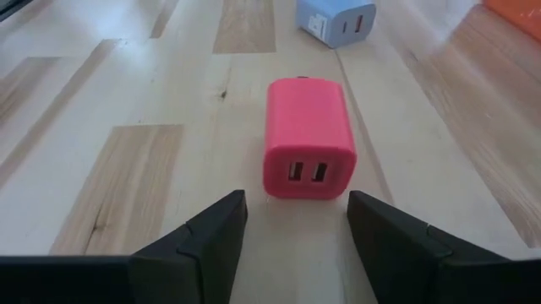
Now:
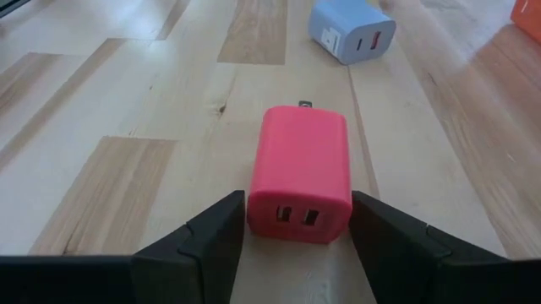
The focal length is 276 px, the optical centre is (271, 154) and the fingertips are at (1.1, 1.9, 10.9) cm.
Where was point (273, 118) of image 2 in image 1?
[277, 89]
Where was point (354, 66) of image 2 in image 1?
[341, 49]
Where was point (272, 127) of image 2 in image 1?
[277, 95]
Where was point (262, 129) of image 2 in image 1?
[268, 98]
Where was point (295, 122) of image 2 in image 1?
[296, 91]
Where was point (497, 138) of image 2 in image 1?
[476, 101]
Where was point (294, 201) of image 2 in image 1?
[305, 155]
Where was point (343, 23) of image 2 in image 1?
[328, 8]
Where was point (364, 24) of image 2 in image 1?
[347, 9]
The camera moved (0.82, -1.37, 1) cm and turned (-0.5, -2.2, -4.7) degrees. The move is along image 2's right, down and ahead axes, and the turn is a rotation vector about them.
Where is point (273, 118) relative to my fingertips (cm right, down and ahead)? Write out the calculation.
Same point in image 1: (277, 89)
Lens distortion: small
Corrected for the turn = (277, 89) rotated by (0.5, 2.2, 4.7) degrees = (293, 87)
Parallax in y = 87 − 118 = -31 px
Pixels from centre = 87 − 154 = -67 px
Depth = (focal length × move down − pixels from centre × move ahead) / parallax = (276 × (-1.37) − (-67) × 1) / (-31) = (-378.12 − (-67)) / (-31) = -311.12 / (-31) = 10.0 cm
Right of the camera = (x − centre x) × depth / focal length = (273 − 271) × 10.0 / 276 = 0.1 cm
Down from the camera = (y − centre y) × depth / focal length = (118 − 154) × 10.0 / 276 = -1.3 cm
Offset = (right, down, depth) − fingertips = (0.1, -1.3, 10.0) − (1.1, 1.9, 10.9) = (-1.0, -3.2, -0.9) cm
Between the fingers? no
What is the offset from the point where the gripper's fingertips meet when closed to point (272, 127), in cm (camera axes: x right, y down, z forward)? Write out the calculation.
Same point in image 1: (277, 95)
Lens distortion: small
Corrected for the turn = (277, 95) rotated by (0.5, 2.2, 4.7) degrees = (293, 93)
Parallax in y = 93 − 127 = -34 px
Pixels from centre = 93 − 154 = -61 px
Depth = (focal length × move down − pixels from centre × move ahead) / parallax = (276 × (-1.37) − (-61) × 1) / (-34) = (-378.12 − (-61)) / (-34) = -317.12 / (-34) = 9.3 cm
Right of the camera = (x − centre x) × depth / focal length = (272 − 271) × 9.3 / 276 = 0.0 cm
Down from the camera = (y − centre y) × depth / focal length = (127 − 154) × 9.3 / 276 = -0.9 cm
Offset = (right, down, depth) − fingertips = (0.0, -0.9, 9.3) − (1.1, 1.9, 10.9) = (-1.1, -2.8, -1.6) cm
Between the fingers? no
